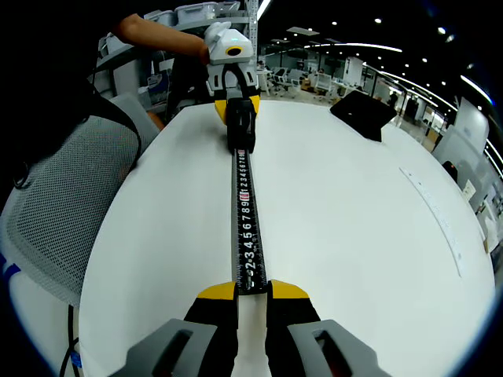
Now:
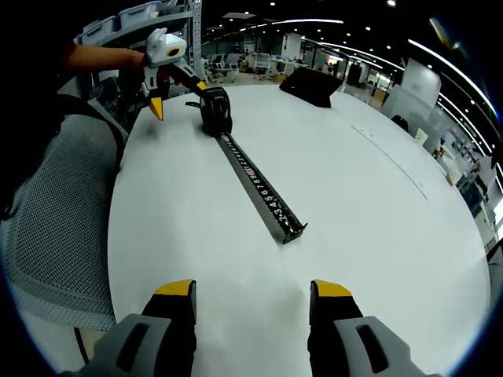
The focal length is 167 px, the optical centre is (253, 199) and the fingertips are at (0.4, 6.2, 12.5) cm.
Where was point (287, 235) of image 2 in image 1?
[241, 288]
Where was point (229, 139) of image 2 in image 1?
[244, 157]
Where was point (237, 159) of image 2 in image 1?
[239, 178]
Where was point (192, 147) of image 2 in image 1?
[209, 157]
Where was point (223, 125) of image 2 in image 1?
[243, 140]
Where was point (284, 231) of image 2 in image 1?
[241, 282]
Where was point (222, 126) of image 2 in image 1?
[240, 141]
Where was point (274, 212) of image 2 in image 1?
[244, 254]
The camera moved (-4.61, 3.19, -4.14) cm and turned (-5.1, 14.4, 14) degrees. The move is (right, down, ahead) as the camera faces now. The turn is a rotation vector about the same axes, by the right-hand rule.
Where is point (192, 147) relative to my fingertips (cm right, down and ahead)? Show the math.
Same point in image 1: (209, 157)
Lens distortion: small
Corrected for the turn = (209, 157) rotated by (5.1, -14.4, -14) degrees = (146, 154)
Shift in x = 146 - 192 = -46 px
Pixels from centre = 146 - 253 = -107 px
Depth = (focal length × move right - pixels from centre × move ahead) / shift = (167 × (-4.61) - (-107) × (-4.14)) / (-46) = (-769.87 - 442.98) / (-46) = -1212.85 / (-46) = 26.4 cm
Right of the camera ≈ -10.3 cm
Down from the camera ≈ -9.0 cm
From the fingertips = (right, down, depth) - fingertips = (-10.3, -9.0, 26.4) - (0.4, 6.2, 12.5) = (-10.7, -15.2, 13.9) cm
Between the fingers? no
